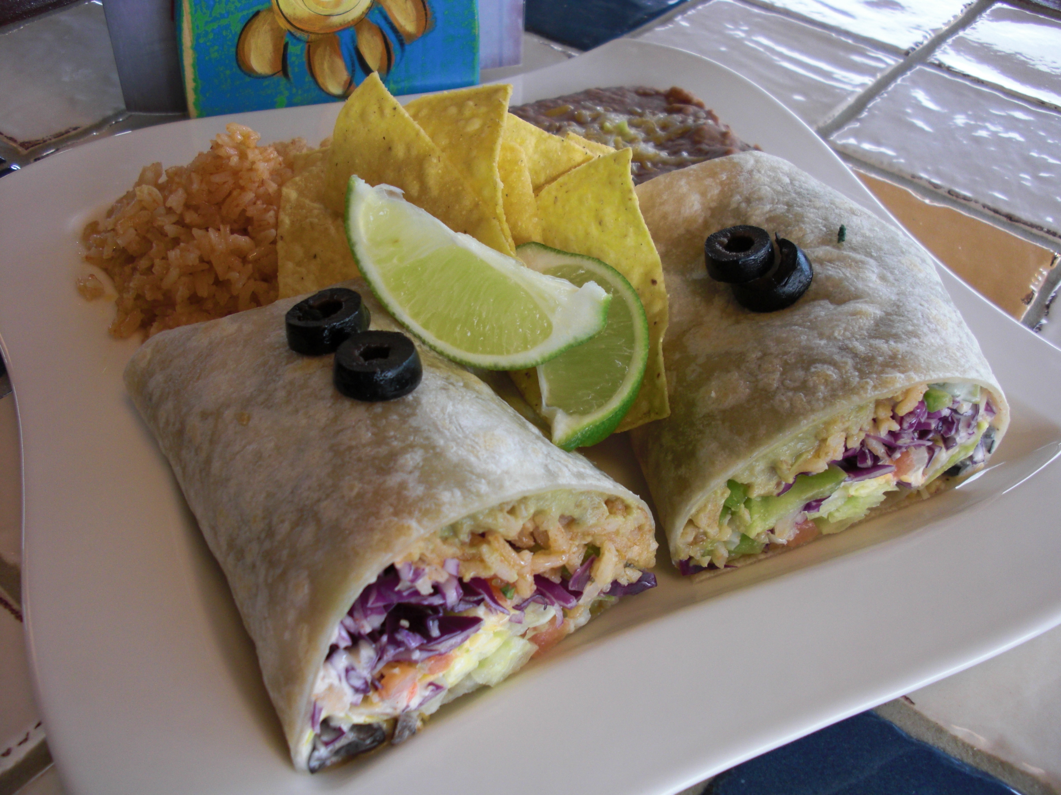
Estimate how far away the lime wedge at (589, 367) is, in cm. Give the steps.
Opposite edges: (578, 253), (569, 450)
True span ≈ 4.9 cm
Apparent span = √((578 − 569)² + (450 − 253)²) = 197 px
Focal length ≈ 1100 px
Distance = focal length × true span ÷ apparent span = 1100 × 4.9 ÷ 197 = 27.4 cm
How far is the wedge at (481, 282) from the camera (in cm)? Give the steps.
Opposite edges: (346, 200), (604, 325)
True span ≈ 6.5 cm
Apparent span = √((604 − 346)² + (325 − 200)²) = 287 px
Distance = focal length × true span ÷ apparent span = 1100 × 6.5 ÷ 287 = 24.9 cm
